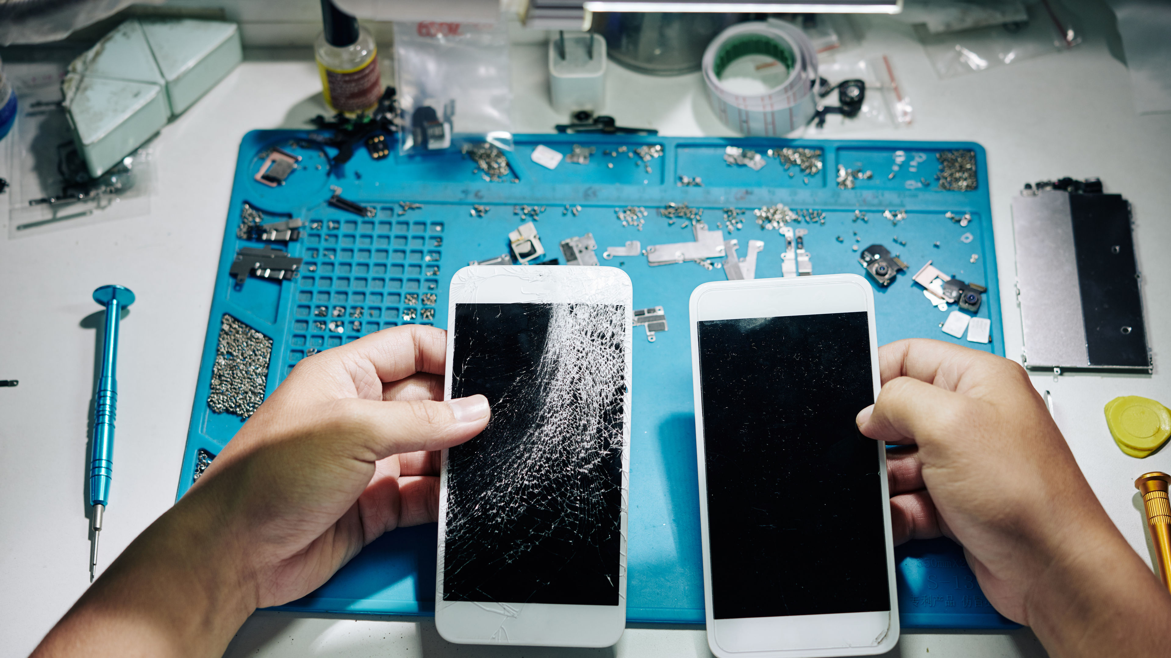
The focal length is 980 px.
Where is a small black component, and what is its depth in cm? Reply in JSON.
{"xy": [599, 125], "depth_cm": 61.2}
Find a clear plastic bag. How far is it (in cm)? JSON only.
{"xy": [452, 84], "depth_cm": 62.3}
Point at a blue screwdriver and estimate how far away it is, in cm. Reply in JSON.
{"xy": [105, 412], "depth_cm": 54.2}
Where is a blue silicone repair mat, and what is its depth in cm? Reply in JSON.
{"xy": [664, 418], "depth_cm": 54.8}
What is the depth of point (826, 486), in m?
0.496
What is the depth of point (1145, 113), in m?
0.613
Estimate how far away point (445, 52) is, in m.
0.626
